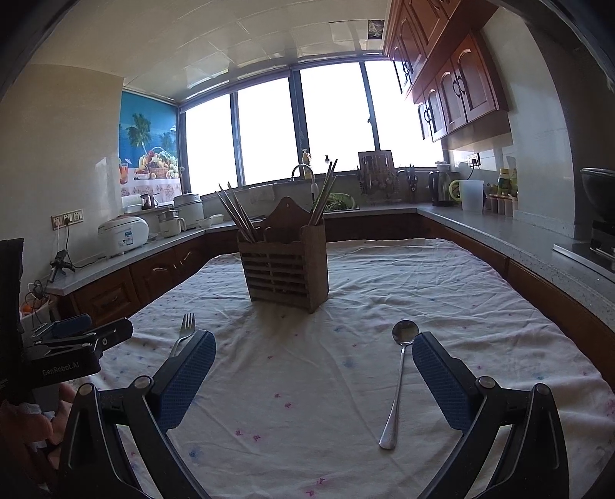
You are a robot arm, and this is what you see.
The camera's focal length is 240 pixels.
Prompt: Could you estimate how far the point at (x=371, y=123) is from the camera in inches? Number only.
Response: 72.6

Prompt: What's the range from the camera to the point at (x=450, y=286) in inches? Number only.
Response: 15.4

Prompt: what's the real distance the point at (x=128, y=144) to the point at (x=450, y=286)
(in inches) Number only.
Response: 93.7

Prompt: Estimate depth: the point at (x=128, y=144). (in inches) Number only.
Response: 55.3

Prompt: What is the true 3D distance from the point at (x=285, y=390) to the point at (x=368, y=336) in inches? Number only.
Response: 5.3

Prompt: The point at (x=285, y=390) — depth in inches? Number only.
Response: 8.8

